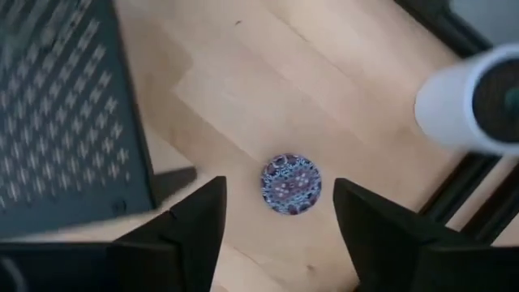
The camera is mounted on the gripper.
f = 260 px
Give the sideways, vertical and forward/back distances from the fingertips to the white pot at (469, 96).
Right by 0.179m / up by 0.015m / forward by 0.139m
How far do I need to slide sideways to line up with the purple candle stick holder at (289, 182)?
Right by 0.021m
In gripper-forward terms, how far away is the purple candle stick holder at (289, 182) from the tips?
0.137m
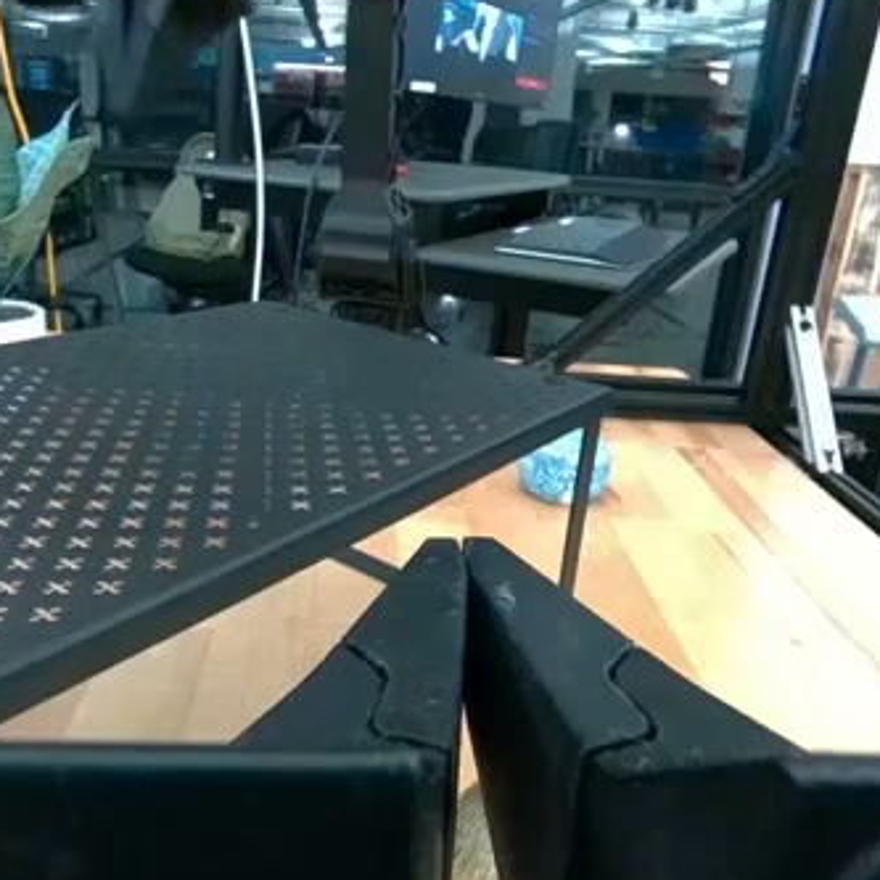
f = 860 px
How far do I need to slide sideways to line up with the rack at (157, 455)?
Left by 0.080m
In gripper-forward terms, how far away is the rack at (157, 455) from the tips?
0.157m
